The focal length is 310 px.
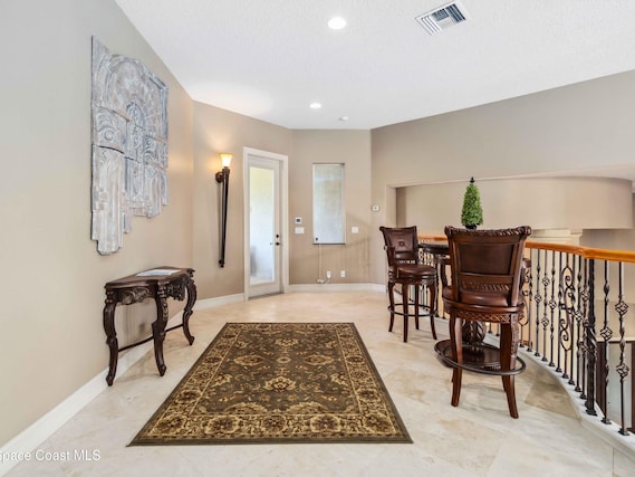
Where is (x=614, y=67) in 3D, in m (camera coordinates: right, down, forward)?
(3.34, -1.93, 3.69)

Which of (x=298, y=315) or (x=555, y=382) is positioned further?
(x=298, y=315)

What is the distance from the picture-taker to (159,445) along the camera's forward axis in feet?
5.48

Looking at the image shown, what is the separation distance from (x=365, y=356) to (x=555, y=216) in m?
4.48

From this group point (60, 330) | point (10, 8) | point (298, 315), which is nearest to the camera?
point (10, 8)

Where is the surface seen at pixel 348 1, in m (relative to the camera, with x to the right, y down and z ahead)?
(0.24, -1.88, 2.52)

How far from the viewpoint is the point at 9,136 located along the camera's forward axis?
1.52 metres

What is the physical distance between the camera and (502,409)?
82.4 inches

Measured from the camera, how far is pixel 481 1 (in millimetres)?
2561

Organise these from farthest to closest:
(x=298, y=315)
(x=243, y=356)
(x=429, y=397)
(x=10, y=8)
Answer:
1. (x=298, y=315)
2. (x=243, y=356)
3. (x=429, y=397)
4. (x=10, y=8)

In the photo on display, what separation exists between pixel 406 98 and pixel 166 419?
4554 mm

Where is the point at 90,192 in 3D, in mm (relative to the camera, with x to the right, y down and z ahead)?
(-1582, -319, 2133)

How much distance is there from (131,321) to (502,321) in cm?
288

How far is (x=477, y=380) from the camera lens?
97.8 inches

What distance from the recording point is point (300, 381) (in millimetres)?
2409

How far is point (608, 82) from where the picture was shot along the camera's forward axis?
390 centimetres

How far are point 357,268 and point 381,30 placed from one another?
3808 millimetres

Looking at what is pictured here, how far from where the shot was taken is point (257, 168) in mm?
5222

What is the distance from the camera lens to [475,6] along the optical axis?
261 cm

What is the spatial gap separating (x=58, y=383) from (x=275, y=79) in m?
3.57

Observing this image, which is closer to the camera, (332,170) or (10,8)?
(10,8)

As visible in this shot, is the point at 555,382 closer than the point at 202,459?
No

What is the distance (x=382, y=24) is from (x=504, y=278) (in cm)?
237
